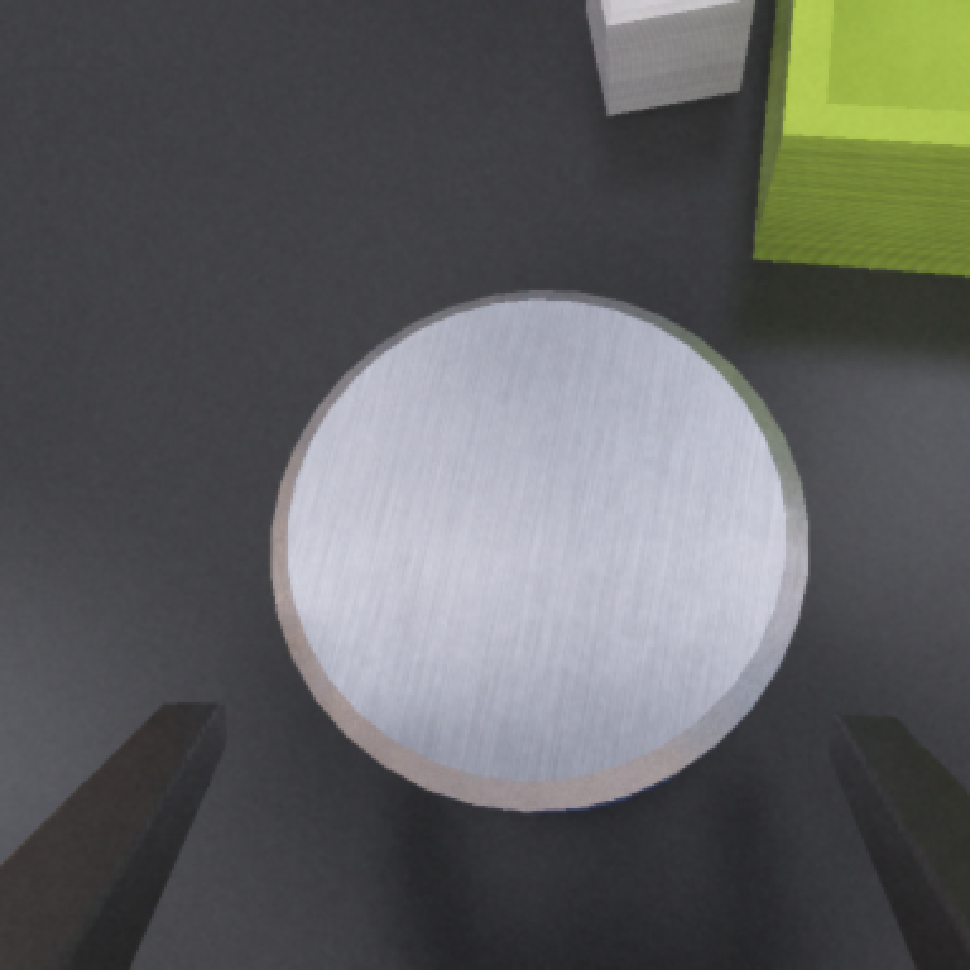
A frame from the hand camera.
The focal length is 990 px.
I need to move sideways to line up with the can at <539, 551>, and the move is 2 mm right.
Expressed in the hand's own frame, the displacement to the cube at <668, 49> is 27 mm right, 78 mm up and 121 mm forward.
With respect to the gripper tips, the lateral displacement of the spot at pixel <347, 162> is 41 mm left.
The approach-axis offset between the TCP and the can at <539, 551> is 40 mm.
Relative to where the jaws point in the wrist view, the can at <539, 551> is 4 mm up.
